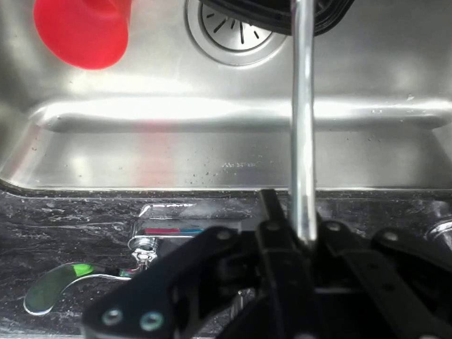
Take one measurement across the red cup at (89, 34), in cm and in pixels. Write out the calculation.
Physical span ≈ 7.5 cm
Edge pixels: (39, 34), (128, 34)
Span in pixels = 128 − 39 = 89 px
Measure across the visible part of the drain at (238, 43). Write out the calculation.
Physical span ≈ 9.8 cm
Edge pixels: (187, 22), (268, 55)
Span in pixels = √((268 − 187)² + (55 − 22)²) = 87 px
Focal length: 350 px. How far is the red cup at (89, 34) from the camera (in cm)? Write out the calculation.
Distance from the camera = focal length × physical span ÷ span in pixels = 350 × 7.5 ÷ 89 = 29.5 cm
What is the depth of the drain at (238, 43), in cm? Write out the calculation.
Distance from the camera = focal length × physical span ÷ span in pixels = 350 × 9.8 ÷ 87 = 39.4 cm
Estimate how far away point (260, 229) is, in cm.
12.8
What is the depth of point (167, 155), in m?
0.419
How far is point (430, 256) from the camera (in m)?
0.109
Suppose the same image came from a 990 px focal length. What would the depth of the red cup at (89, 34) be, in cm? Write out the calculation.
Distance from the camera = focal length × physical span ÷ span in pixels = 990 × 7.5 ÷ 89 = 83.4 cm
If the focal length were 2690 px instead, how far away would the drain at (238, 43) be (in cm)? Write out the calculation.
Distance from the camera = focal length × physical span ÷ span in pixels = 2690 × 9.8 ÷ 87 = 303.0 cm
